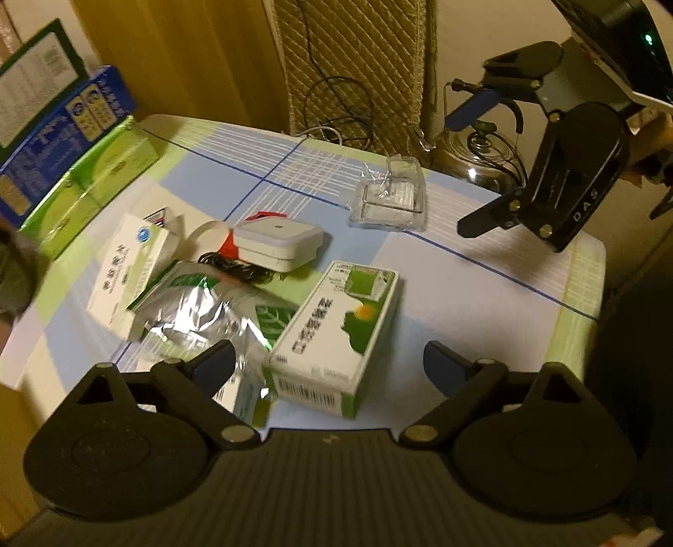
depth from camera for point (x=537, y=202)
14.1cm
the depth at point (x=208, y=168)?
40.2cm
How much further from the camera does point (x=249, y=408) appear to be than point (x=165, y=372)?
11.5cm
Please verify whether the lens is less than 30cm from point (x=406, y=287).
yes
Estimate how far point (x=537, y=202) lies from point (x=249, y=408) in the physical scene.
22.3cm
